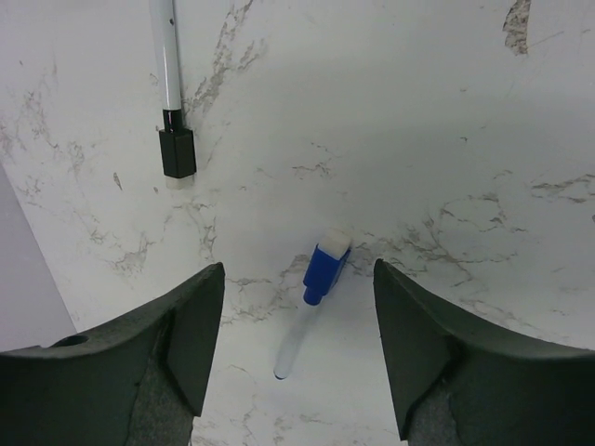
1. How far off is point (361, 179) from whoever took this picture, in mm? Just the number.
146
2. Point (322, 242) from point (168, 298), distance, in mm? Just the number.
73
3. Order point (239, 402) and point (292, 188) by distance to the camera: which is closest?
point (292, 188)
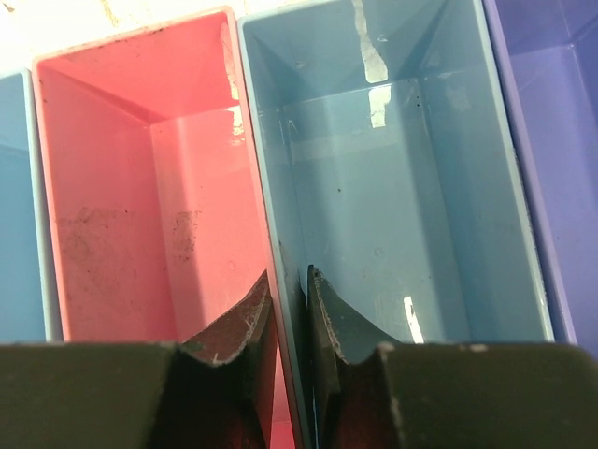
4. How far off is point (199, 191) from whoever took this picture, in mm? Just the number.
182
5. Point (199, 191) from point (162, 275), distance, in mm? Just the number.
45
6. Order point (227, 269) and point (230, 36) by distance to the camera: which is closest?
point (230, 36)
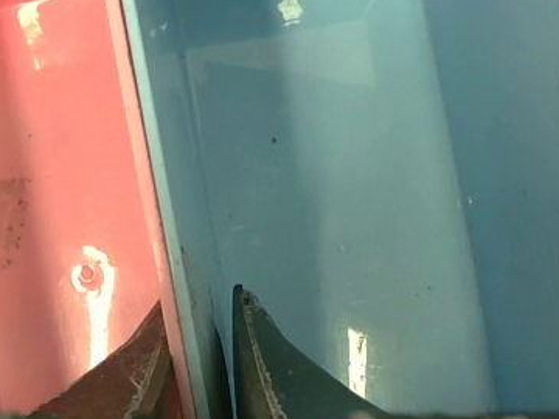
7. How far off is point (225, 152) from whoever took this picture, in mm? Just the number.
176
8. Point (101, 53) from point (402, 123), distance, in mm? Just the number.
91
